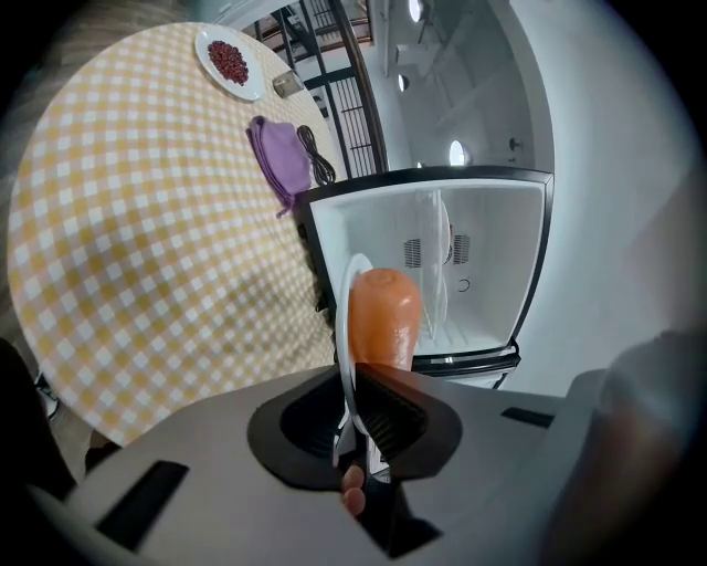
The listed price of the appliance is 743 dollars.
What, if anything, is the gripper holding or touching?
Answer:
A white plate with an orange object
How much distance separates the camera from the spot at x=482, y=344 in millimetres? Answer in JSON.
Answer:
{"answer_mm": 326}
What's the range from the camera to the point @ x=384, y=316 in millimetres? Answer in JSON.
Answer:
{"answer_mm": 108}
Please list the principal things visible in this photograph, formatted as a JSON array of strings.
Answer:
["checkered tablecloth", "white plate with small dark red items", "purple cloth", "black cable", "open white-lined compartment with a dark frame", "rounded orange object", "white plate held by the gripper", "gripper"]
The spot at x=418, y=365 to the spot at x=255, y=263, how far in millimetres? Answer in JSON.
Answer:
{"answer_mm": 374}
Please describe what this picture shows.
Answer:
A gripper holds a white plate bearing a rounded orange object in front of an open white-lined compartment, beside a table covered with a yellow and white checkered cloth.
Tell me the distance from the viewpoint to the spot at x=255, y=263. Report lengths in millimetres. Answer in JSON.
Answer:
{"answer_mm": 184}
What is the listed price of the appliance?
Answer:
The listed price of the appliance is 743 dollars.
